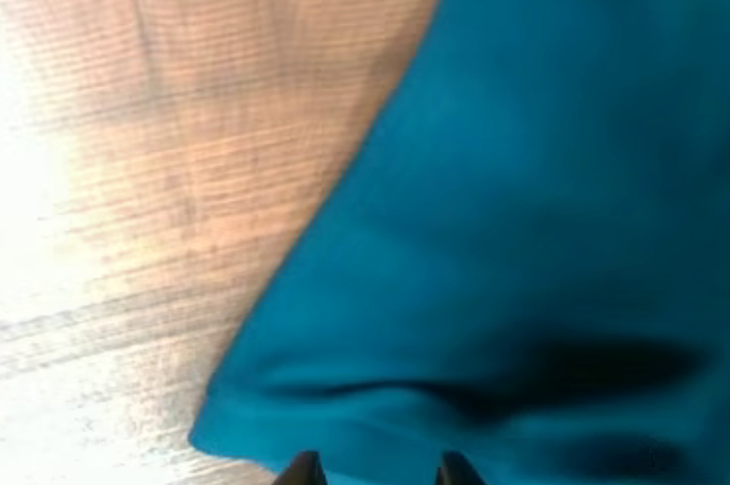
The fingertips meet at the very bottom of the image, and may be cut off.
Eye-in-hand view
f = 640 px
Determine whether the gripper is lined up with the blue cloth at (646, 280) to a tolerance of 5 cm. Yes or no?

No

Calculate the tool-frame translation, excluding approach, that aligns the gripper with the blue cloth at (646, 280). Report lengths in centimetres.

Aligning the claw with the blue cloth at (646, 280) in the gripper frame takes 9.2 cm right and 3.4 cm down.

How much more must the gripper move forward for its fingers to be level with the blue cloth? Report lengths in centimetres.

Projected onto the approach axis, the distance from the fingertips to the blue cloth comes to 12.6 cm.

